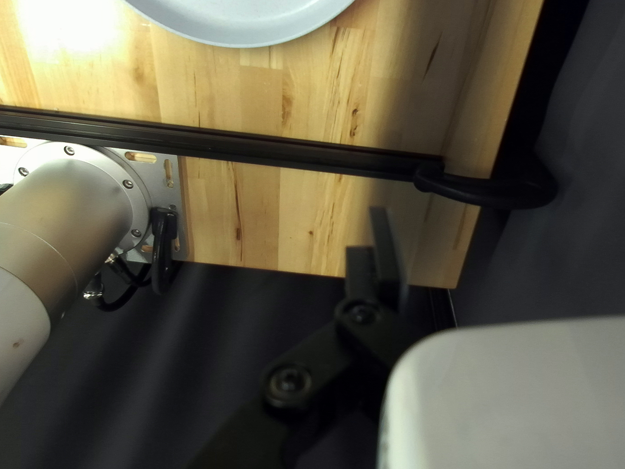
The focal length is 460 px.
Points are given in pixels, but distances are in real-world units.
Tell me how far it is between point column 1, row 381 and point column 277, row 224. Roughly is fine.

10 inches

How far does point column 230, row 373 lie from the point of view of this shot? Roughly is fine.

23 inches

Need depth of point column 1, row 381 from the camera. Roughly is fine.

11 inches

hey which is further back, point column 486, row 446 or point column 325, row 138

point column 325, row 138

